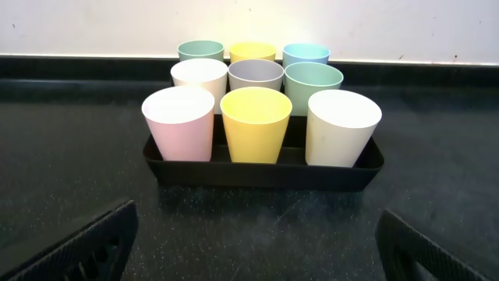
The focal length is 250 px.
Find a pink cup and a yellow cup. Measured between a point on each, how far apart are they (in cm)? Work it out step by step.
Pink cup: at (177, 108), depth ≈ 28.2 cm
Yellow cup: at (255, 106), depth ≈ 30.2 cm
Offset in the image plane ≈ 8.8 cm
Depth offset = 30.2 − 28.2 = 2.0 cm
Distance = √(offset in the image plane² + depth offset²) = √(8.8² + 2.0²) = 9.0 cm
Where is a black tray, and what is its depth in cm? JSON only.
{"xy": [288, 174], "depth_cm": 26.7}
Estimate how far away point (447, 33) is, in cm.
44.5
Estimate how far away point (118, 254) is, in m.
0.085
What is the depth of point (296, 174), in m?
0.266
